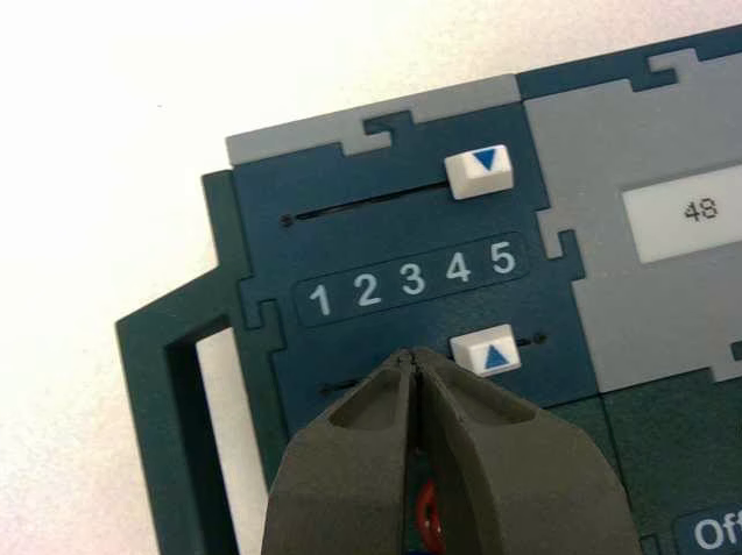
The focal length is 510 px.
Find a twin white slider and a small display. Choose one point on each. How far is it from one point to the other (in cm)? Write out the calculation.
Twin white slider: pixel (478, 172), depth ≈ 15.1 cm
Small display: pixel (701, 210), depth ≈ 16.6 cm
Offset across the image ≈ 7.8 cm
Depth offset = 16.6 - 15.1 = 1.5 cm
Straight-line distance = √(offset across the image² + depth offset²) = √(7.8² + 1.5²) = 7.9 cm
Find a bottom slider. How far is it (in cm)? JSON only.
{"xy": [485, 353], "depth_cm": 14.7}
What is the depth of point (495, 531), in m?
0.071
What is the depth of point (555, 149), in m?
0.167
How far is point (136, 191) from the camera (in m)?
0.253
